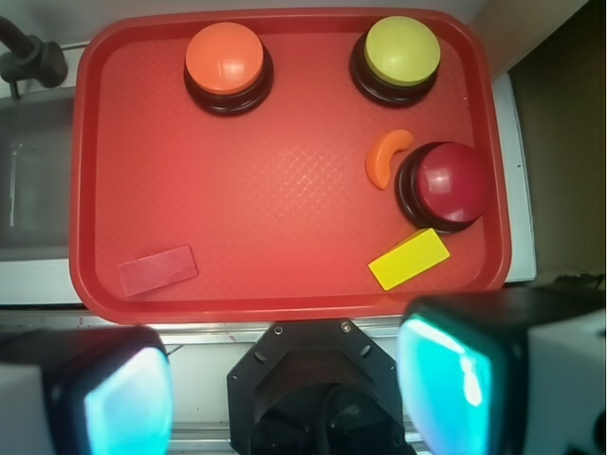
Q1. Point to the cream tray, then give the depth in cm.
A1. I'd need a view that shows the cream tray, and this one doesn't.

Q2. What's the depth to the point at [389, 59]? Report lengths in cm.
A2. about 28.6 centimeters

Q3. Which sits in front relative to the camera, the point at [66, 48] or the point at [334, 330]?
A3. the point at [334, 330]

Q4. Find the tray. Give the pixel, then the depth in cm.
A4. [284, 227], 30.4 centimeters

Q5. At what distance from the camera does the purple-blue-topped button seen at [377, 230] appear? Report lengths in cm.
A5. I can't spot any purple-blue-topped button.

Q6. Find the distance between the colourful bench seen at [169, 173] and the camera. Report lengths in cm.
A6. I don't see the colourful bench anywhere in the frame.

